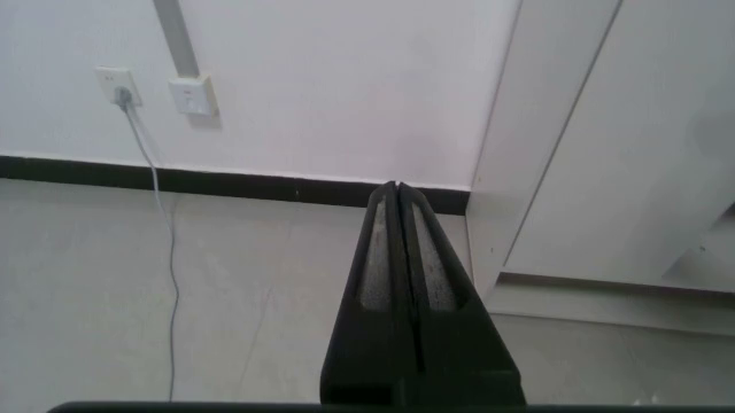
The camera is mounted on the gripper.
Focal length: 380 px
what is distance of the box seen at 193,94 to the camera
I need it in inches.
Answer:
24.9 inches
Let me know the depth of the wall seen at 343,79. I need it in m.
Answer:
0.627 metres
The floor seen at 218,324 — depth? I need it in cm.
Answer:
62.1 centimetres
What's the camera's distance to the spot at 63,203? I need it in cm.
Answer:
77.5 centimetres
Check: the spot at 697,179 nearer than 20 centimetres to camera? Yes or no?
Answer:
no
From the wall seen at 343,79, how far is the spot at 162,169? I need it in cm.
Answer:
42.5 centimetres
